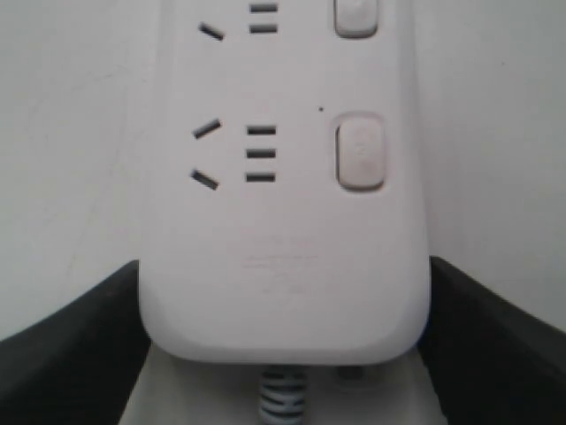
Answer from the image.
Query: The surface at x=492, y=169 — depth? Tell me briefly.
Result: Looks like 13.6 centimetres.
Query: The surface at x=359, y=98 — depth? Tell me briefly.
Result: Looks like 11.4 centimetres.
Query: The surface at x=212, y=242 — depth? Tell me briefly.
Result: Looks like 10.7 centimetres.
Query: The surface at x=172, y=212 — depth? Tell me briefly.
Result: Looks like 11.0 centimetres.
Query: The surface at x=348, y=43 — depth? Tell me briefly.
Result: Looks like 11.8 centimetres.
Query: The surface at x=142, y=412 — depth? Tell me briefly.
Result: Looks like 12.7 centimetres.
